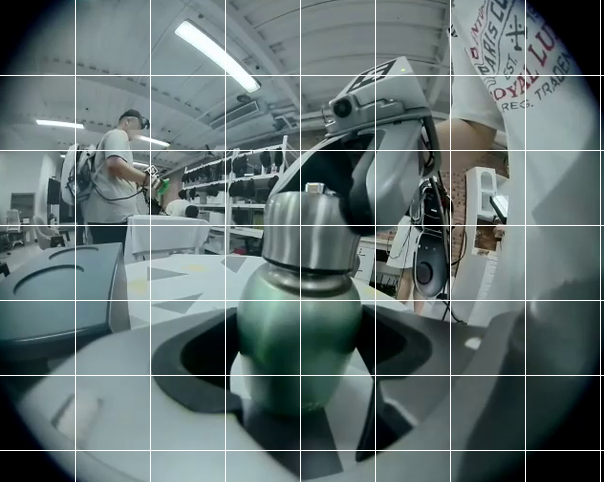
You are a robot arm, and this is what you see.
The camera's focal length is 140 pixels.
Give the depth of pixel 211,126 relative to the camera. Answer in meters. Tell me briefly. 2.18m.
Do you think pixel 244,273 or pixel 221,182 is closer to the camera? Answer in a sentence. Pixel 244,273 is closest.
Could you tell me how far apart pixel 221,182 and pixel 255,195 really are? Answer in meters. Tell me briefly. Approximately 0.79m.
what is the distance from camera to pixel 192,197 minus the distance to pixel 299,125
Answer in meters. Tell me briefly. About 0.61m.
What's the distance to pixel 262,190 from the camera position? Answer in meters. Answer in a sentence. I'd say 2.23m.
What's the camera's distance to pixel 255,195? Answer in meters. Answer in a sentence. The depth is 2.17m.
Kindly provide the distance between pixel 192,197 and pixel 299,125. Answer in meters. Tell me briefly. Somewhere around 2.70m.
